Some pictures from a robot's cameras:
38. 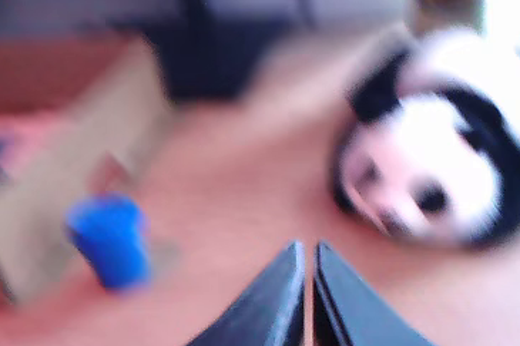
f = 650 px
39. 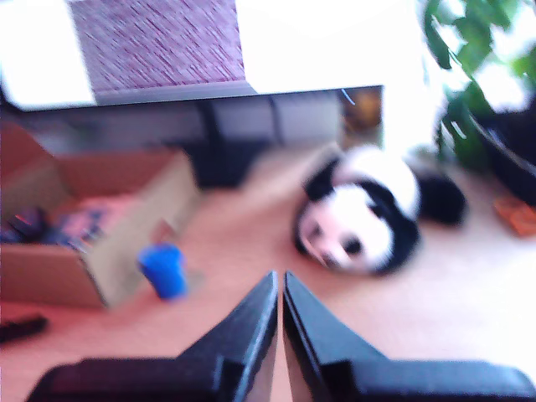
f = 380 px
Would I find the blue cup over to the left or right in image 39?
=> left
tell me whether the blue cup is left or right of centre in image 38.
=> left
